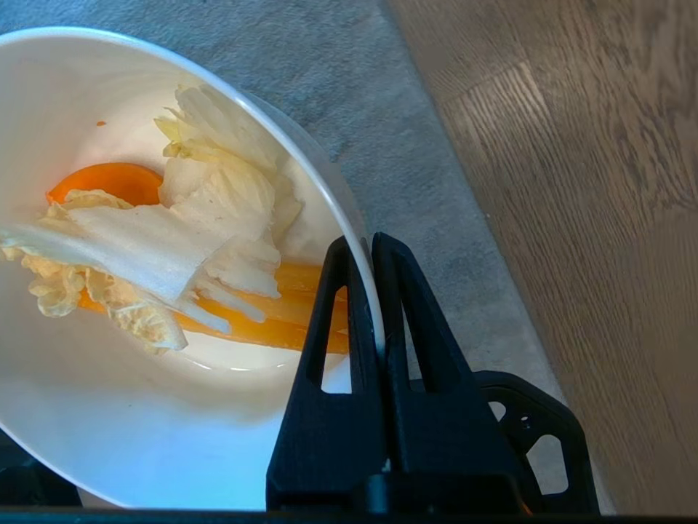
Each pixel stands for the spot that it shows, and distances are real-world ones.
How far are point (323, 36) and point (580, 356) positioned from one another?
651 mm

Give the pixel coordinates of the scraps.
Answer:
(169, 247)

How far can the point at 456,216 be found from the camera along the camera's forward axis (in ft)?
2.41

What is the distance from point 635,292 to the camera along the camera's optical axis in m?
0.74

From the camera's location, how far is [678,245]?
717 millimetres

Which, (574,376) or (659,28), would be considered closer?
(659,28)

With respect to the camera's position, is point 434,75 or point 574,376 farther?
point 574,376

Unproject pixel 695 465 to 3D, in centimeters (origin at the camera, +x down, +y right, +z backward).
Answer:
(35.1, 59.7, -81.7)

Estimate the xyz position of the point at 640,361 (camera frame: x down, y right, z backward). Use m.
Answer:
(0.163, 0.477, -0.775)

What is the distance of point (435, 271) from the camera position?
0.76 meters

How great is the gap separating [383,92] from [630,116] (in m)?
0.35

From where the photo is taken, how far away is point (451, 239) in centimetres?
74.3

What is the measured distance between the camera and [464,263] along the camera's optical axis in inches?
29.61

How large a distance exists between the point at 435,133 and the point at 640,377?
0.53 m

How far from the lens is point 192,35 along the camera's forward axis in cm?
68.6

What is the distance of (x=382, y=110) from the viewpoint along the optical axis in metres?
0.70

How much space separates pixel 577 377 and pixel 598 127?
0.40 metres

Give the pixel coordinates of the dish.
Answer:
[82, 407]
